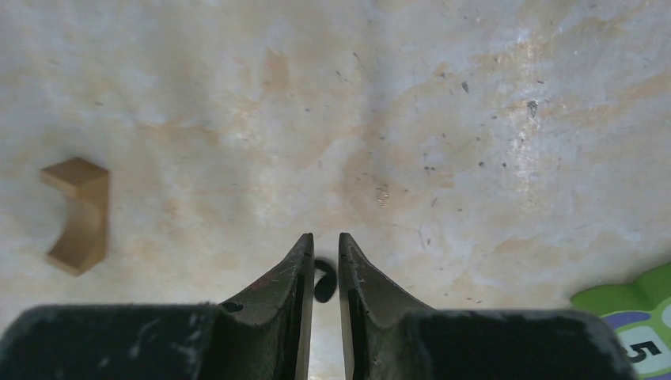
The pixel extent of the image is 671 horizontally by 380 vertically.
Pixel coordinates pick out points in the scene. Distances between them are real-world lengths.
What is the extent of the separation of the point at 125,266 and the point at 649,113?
0.32m

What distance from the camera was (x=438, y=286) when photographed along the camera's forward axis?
19.5cm

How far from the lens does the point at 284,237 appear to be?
206 mm

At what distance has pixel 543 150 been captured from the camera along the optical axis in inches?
6.03

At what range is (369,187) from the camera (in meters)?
0.18

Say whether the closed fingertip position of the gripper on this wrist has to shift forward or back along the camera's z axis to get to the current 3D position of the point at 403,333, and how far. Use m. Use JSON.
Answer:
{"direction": "back", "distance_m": 0.112}

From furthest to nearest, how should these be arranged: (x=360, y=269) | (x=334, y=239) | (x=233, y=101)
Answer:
(x=334, y=239) → (x=233, y=101) → (x=360, y=269)

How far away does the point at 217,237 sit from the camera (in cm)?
21.8

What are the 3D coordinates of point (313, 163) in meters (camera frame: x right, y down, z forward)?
(-0.012, -0.015, 0.182)

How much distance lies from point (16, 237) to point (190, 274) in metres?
0.15

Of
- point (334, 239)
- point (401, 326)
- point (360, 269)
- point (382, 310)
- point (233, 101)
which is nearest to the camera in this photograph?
point (401, 326)

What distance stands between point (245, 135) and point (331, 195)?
56mm

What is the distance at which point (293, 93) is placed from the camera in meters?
0.17

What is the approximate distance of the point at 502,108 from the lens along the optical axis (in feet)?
0.49

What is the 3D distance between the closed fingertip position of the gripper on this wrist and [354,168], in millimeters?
46

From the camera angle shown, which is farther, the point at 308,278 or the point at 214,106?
the point at 214,106

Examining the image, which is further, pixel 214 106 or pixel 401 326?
pixel 214 106

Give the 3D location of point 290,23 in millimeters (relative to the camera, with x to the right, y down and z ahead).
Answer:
(-21, -77, 156)

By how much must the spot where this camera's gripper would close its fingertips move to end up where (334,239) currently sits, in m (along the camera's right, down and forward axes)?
(0.003, 0.007, 0.049)

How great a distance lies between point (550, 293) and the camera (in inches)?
7.12

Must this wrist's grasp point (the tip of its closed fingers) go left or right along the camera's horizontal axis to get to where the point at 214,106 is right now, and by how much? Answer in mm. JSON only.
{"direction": "left", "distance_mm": 61}

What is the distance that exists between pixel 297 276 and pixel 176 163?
0.14 metres

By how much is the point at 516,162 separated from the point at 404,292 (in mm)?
105

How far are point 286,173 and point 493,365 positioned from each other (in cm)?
16.5

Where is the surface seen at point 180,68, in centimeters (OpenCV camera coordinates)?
(-8.1, -6.5, 17.7)

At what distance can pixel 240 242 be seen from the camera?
0.21 meters

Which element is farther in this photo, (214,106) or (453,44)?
(214,106)
